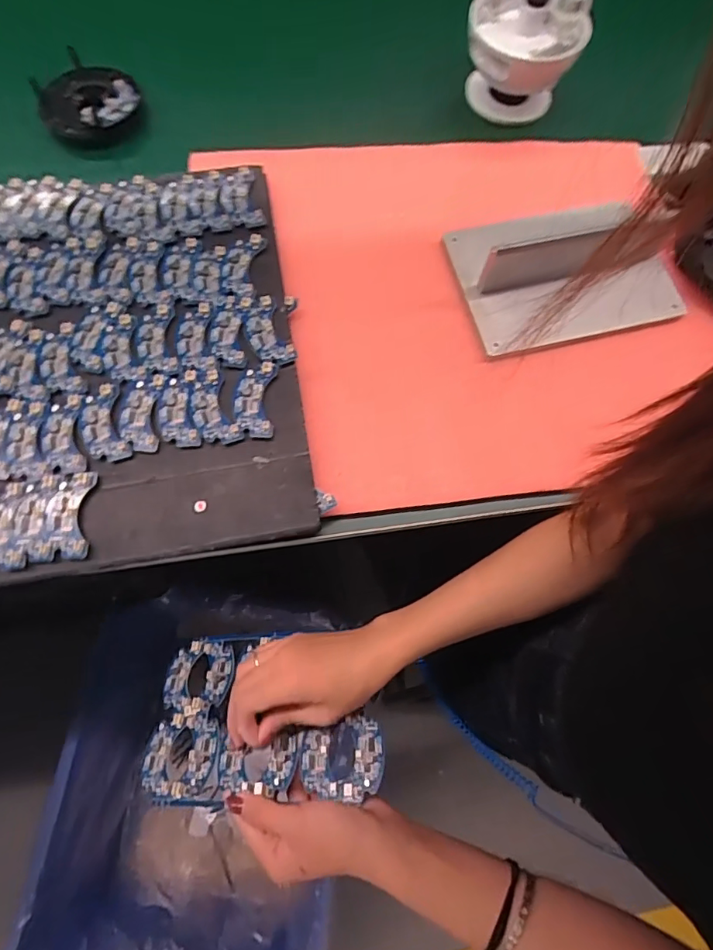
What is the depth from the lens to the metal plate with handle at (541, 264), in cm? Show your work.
Edges: (463, 299), (662, 259)
Physical span parallel to the image plane ~ 18.5 cm
Span in the image = sqrt((662 - 463)**2 + (299 - 259)**2) = 203 px
Focal length ~ 510 px
Distance = focal length * physical span / span in the image = 510 * 18.5 / 203 = 46.5 cm
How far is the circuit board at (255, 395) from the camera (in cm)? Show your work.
Edges: (263, 361), (257, 439)
Physical span parallel to the image plane ~ 6.4 cm
Span in the image = sqrt((263 - 257)**2 + (439 - 361)**2) = 78 px
Distance = focal length * physical span / span in the image = 510 * 6.4 / 78 = 41.8 cm
